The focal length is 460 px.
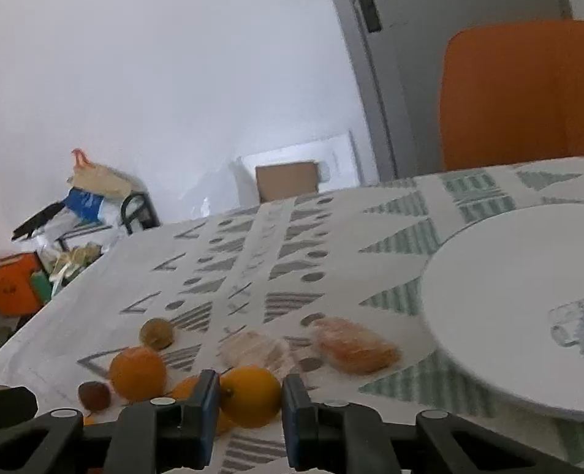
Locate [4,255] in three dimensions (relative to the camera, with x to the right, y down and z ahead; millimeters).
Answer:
(-1706, 80, 2345)

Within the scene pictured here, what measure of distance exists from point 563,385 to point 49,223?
2135mm

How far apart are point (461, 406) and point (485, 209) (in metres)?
0.24

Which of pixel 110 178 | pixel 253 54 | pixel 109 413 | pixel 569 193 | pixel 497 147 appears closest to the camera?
pixel 109 413

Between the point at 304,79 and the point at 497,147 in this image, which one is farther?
the point at 304,79

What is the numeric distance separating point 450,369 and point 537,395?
79mm

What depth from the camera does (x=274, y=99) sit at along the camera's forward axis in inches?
68.22

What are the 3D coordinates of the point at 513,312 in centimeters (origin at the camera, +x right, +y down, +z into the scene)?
(14.3, 4.5, 26.7)

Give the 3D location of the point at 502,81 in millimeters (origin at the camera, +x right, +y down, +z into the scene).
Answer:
(356, -265, 684)

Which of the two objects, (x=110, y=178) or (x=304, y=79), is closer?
(x=304, y=79)

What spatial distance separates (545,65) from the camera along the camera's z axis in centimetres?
68.2

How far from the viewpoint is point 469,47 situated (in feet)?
2.28

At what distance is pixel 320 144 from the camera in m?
1.76

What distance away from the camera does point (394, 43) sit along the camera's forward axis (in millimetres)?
1548

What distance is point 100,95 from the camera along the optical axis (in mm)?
1841

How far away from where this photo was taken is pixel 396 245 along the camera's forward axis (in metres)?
0.40

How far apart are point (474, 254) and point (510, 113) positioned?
1.644 feet

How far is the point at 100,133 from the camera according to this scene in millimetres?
1921

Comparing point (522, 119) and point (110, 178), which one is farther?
point (110, 178)

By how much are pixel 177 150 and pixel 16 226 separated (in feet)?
3.76

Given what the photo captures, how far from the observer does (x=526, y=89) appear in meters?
0.69

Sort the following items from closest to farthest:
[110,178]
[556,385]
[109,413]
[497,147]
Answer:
[556,385] < [109,413] < [497,147] < [110,178]

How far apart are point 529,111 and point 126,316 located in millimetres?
693
